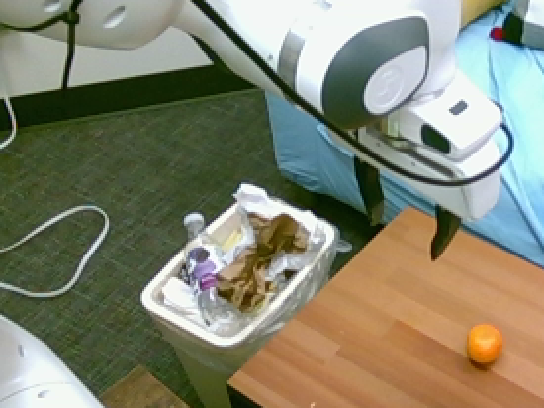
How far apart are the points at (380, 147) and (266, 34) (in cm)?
20.7
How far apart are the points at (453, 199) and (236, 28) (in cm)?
26.2
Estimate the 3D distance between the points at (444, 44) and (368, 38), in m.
0.096
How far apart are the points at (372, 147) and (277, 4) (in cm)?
21.4
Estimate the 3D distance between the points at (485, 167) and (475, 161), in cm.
1.3
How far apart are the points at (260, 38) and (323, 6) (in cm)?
5.6
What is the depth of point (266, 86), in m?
0.648
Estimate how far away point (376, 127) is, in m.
0.630
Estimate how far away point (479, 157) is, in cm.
72.5
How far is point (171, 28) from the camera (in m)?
0.409
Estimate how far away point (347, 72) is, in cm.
59.1
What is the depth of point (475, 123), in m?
0.713
